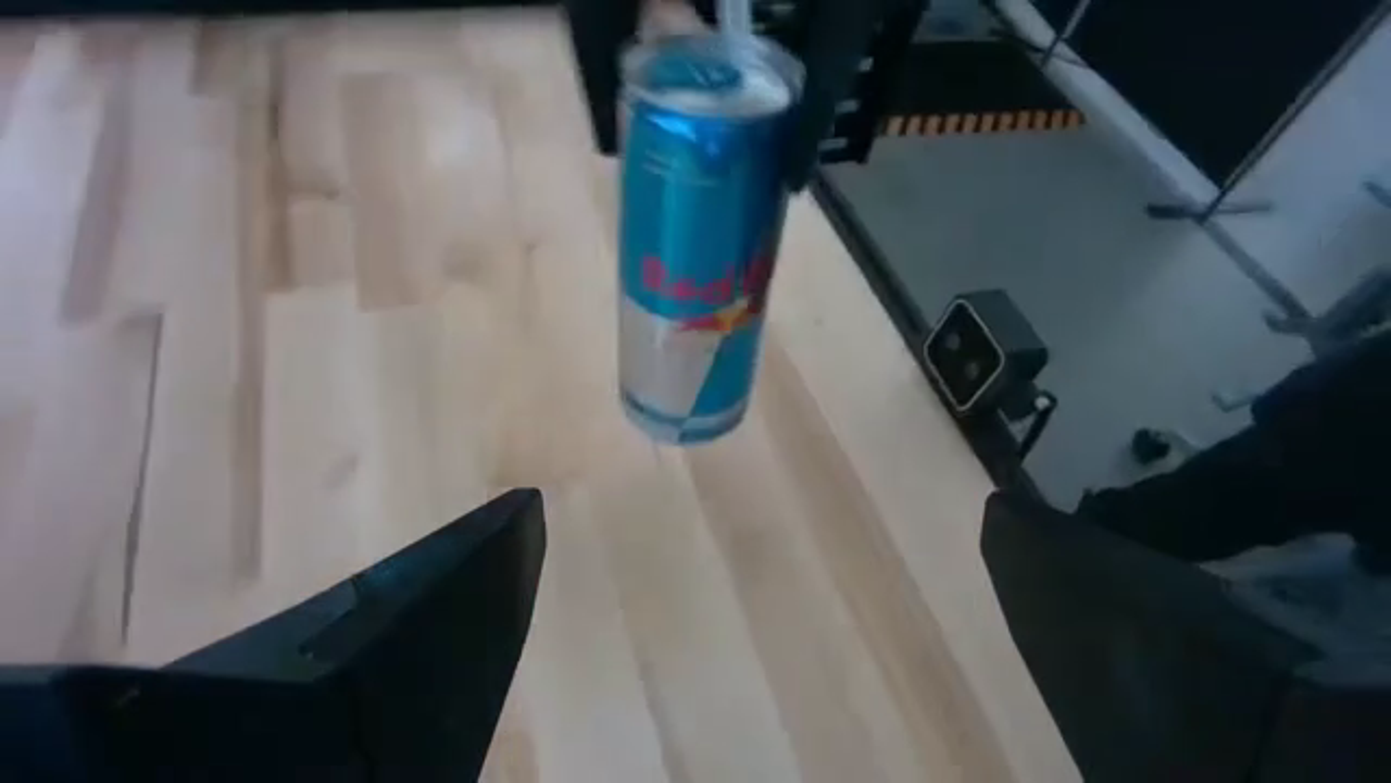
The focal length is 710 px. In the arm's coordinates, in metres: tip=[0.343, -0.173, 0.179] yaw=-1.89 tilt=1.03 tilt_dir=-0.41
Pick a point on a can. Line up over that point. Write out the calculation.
Can: at (711, 85)
Spot straight below the gripper: (656, 769)
Offset right in the image ≈ -0.009 m (measured parallel to the ground, though from here the point appears right of the landing spot)
Offset up in the image ≈ 0.131 m
Image right, in the arm's axes = (cos(yaw), sin(yaw)) = (cos(-1.89), sin(-1.89)) = (-0.314, -0.949)
Image up, in the arm's axes = (-sin(yaw), cos(yaw)) = (0.949, -0.314)
Move = offset right · image right + offset up · image up = -0.009 · (-0.314, -0.949) + 0.131 · (0.949, -0.314) = (0.127, -0.033) m
Goal = tip + move = (0.343, -0.173) + (0.127, -0.033) = (0.470, -0.206) m
Length of the move = √(0.127² + (-0.033)²) = 0.131 m
Lined up to begin with (within 0.02 m)? 0.131 ≥ 0.02, so no
